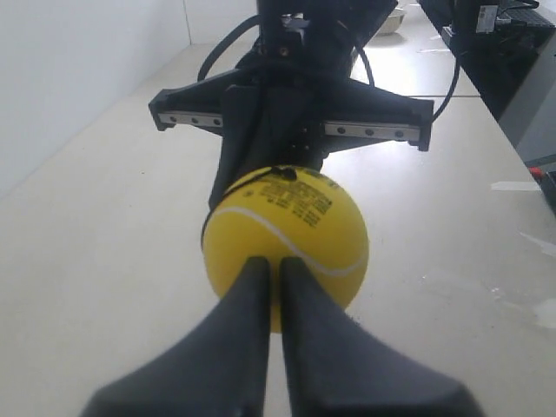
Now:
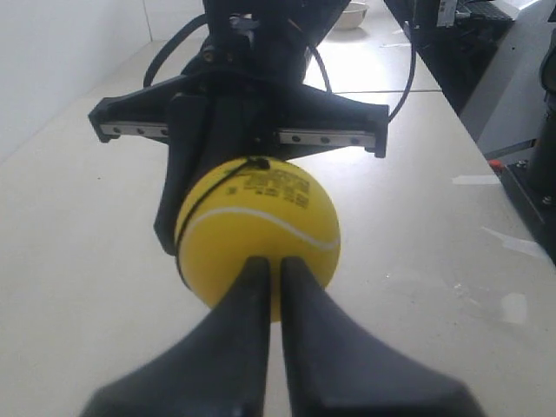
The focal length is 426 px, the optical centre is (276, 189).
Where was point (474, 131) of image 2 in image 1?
[514, 138]
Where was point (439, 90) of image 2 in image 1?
[478, 96]
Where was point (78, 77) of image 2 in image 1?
[123, 78]
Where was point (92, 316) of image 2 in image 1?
[137, 301]
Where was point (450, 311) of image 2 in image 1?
[487, 314]
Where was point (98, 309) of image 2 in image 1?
[143, 295]
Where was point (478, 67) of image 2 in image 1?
[518, 74]
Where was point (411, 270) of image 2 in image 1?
[447, 272]
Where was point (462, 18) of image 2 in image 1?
[502, 24]
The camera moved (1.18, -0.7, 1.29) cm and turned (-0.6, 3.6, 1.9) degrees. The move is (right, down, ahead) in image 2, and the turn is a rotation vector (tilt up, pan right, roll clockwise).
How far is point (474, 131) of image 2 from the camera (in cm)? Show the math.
Same point in image 1: (514, 138)
Lens distortion: small
Corrected for the turn = (514, 138) rotated by (0.6, -3.6, -1.9) degrees = (479, 128)
Disparity in x = 479 − 474 = 5 px, too small to triangulate
Estimated depth ≈ 127.8 cm
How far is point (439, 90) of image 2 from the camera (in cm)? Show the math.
Same point in image 1: (478, 96)
Lens distortion: small
Corrected for the turn = (478, 96) rotated by (0.6, -3.6, -1.9) degrees = (443, 88)
Disparity in x = 443 − 439 = 4 px, too small to triangulate
Estimated depth ≈ 77.9 cm
